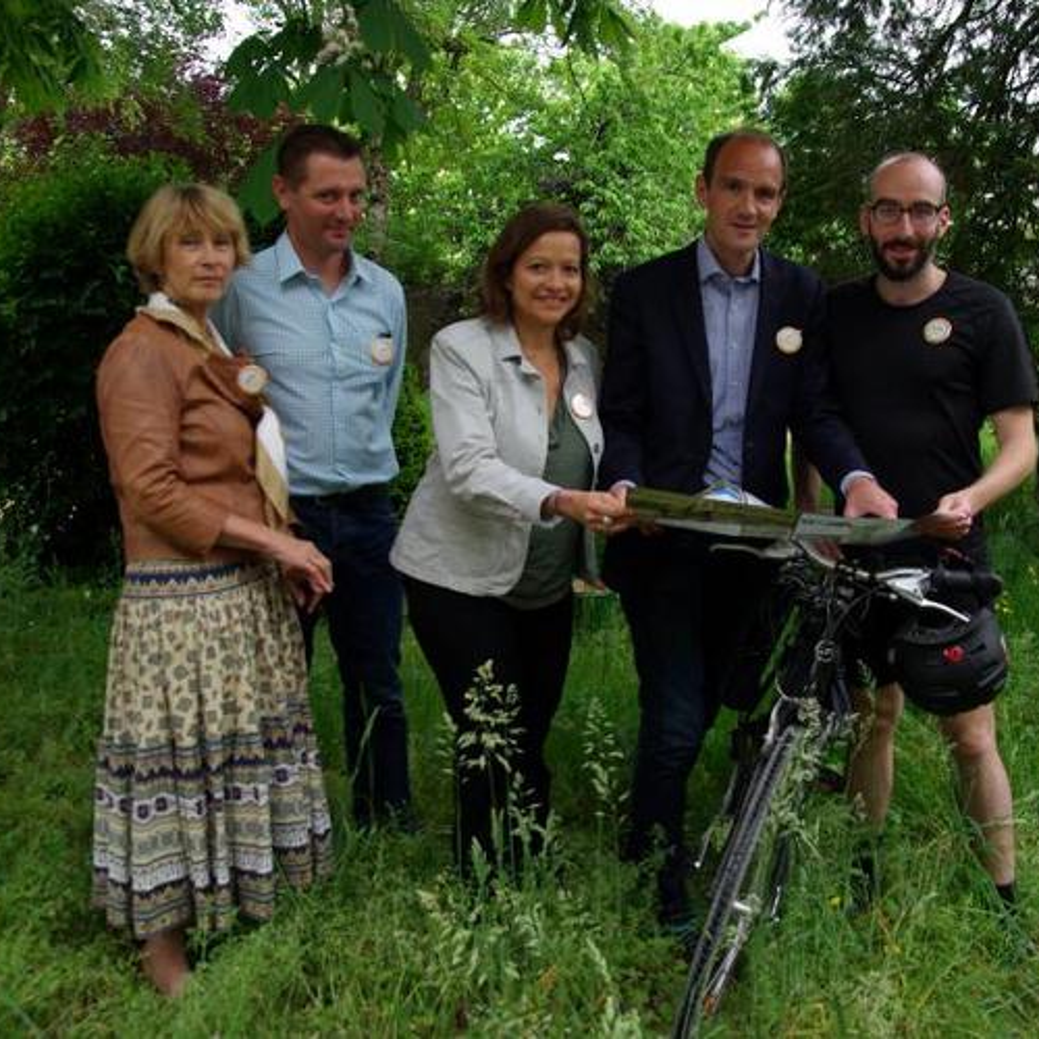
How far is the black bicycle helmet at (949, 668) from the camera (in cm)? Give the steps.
Endpoints: (890, 661), (1009, 661)
Real span ≈ 28.6 cm
Span in the image = 1009 - 890 = 119 px
Focal length ≈ 1230 px
Distance = focal length × real span / span in the image = 1230 × 28.6 / 119 = 295.6 cm
